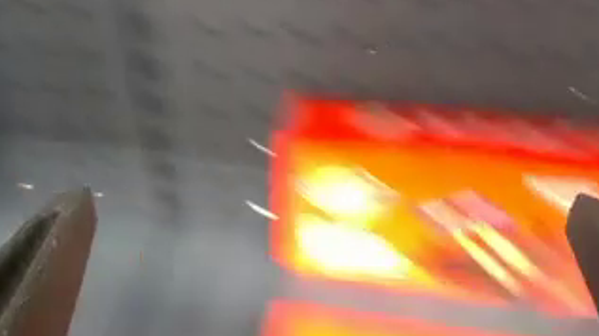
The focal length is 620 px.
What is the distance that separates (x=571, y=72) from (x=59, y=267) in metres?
0.334

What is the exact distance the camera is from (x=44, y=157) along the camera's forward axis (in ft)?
1.402

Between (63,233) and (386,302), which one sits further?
(386,302)

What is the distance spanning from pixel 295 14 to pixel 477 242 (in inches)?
7.28

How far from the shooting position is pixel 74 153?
42.5 centimetres

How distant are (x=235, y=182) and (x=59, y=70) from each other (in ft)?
0.432

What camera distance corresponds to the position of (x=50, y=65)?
387 millimetres

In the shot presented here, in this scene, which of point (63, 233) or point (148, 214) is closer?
point (63, 233)

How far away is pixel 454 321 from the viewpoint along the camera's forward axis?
37.6 centimetres

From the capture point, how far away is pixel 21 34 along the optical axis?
37.6 cm

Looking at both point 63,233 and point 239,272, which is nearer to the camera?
point 63,233

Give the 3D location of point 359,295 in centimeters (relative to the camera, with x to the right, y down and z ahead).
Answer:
(3.8, 8.1, 38.7)

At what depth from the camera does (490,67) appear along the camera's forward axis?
365 mm

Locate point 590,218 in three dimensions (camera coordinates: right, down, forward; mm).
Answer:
(51, 9, 109)

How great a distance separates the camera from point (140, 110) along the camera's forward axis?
0.402 metres

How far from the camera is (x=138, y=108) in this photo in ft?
1.315

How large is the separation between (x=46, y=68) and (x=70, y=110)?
31 millimetres

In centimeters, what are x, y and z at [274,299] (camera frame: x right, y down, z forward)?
(-1.6, 8.3, 38.2)

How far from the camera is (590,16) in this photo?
34.1cm

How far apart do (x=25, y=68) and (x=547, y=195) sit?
0.331m

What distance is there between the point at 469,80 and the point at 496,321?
14.8 cm
